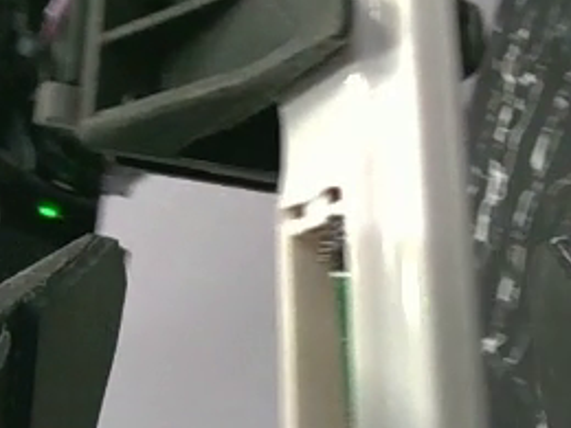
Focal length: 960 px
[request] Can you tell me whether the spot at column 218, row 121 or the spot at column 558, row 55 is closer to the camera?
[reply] That would be the spot at column 218, row 121.
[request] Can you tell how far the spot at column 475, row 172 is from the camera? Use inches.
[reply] It's about 29.9in away.
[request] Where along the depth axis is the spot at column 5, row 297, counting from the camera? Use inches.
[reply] Depth: 4.6in.
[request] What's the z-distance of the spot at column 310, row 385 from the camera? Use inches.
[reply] Around 7.0in.
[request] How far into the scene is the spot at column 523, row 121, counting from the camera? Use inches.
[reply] Looks like 27.9in.
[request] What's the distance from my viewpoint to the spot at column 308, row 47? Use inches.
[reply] Its depth is about 6.7in.
